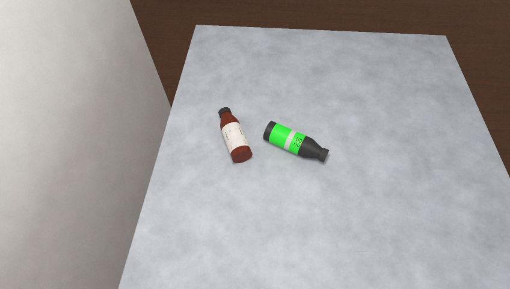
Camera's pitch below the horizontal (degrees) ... 58°
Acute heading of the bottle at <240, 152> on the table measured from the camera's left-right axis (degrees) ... 70°
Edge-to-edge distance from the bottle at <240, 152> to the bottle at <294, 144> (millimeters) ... 37 mm
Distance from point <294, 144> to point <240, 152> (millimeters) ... 119 mm
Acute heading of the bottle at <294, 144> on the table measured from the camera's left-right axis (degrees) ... 29°
